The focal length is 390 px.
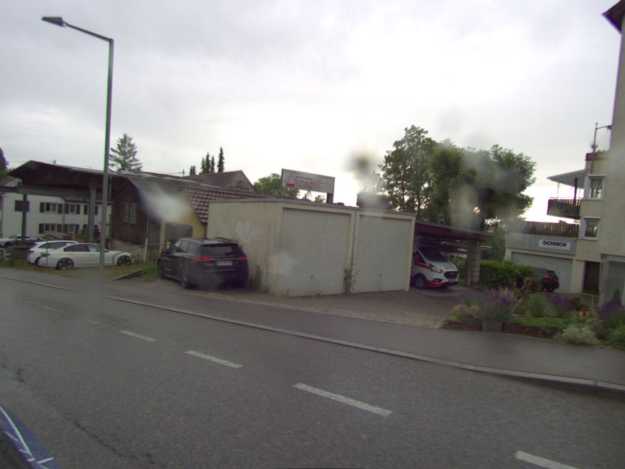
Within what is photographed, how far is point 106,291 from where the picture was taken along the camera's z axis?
37.6 feet

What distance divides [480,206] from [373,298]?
30.3 feet

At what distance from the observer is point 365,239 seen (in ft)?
44.2

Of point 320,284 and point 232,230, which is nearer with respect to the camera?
point 320,284

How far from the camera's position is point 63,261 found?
67.1ft

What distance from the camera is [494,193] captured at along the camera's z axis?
60.6 feet

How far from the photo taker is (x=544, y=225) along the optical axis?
89.6ft

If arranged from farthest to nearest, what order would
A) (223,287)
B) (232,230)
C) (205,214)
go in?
(205,214), (232,230), (223,287)

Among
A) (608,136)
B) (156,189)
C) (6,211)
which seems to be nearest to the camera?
(608,136)

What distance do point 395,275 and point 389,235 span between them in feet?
4.93

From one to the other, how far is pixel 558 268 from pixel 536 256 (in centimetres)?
167

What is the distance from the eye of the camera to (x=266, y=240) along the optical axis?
11.8 metres

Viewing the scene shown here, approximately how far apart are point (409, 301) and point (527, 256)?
64.9 ft

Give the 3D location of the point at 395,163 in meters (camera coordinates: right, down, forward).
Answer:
(8.63, -7.20, 40.16)

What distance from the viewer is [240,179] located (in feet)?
127

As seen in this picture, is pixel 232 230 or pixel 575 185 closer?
pixel 232 230

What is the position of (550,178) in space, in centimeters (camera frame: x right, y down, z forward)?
(1684, -382, 2709)

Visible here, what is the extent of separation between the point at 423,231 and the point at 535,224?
15568 mm

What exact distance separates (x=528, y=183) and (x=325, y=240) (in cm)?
1195

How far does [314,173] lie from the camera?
42.1ft

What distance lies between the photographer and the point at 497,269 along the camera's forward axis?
19333mm

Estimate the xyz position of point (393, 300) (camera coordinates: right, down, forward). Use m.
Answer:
(2.75, 2.14, 13.01)

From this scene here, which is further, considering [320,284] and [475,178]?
[475,178]
